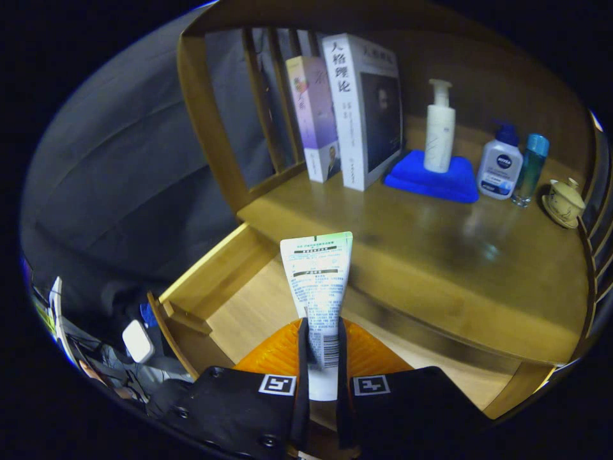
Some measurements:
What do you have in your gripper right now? I'm holding a pale, flattened tube with printed text and a barcode on it.
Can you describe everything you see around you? I'm looking at a wooden piece of furniture with an open drawer beneath its top surface. On top stand two books, a white pump bottle on a blue cloth, a couple of other bottles and a small lidded cup. My gripper is in the foreground, and dark fabric hangs off to the left.
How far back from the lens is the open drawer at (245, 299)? 30.8 cm
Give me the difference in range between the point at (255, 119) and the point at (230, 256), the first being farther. 36.9 cm
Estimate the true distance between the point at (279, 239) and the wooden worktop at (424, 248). 16.1 cm
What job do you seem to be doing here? Putting away or taking out a tube
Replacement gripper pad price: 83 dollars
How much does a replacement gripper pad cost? A replacement gripper pad costs 83 dollars.
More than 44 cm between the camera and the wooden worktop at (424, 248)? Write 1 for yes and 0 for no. 0
